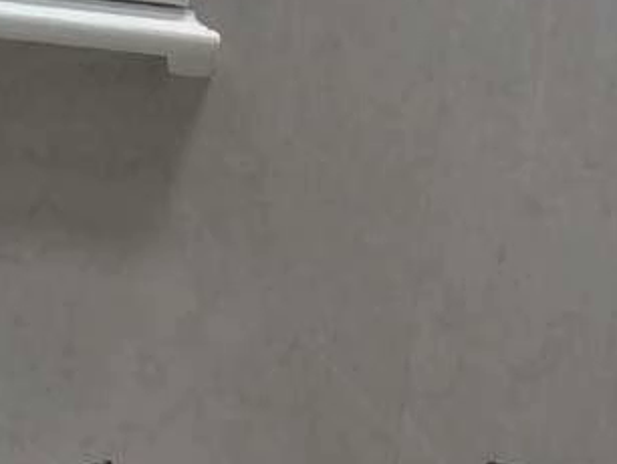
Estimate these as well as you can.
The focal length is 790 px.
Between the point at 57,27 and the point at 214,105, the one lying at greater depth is the point at 214,105.
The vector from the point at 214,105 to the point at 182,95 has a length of 2 cm.
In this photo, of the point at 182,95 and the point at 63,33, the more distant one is the point at 182,95.
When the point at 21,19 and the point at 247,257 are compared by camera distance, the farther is the point at 247,257.
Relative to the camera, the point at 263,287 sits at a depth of 57 cm.
